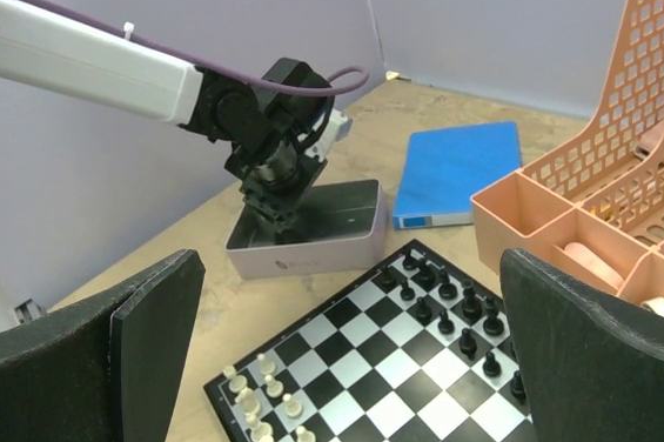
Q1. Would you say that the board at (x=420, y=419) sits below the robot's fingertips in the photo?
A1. Yes.

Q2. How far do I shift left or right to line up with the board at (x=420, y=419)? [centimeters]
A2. Estimate: 5.7 centimetres right.

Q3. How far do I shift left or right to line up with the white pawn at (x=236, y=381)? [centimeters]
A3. Estimate: 11.4 centimetres left.

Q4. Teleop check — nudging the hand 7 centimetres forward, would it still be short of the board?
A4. no

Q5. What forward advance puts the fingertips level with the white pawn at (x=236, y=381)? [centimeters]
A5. About 9.7 centimetres along the axis.

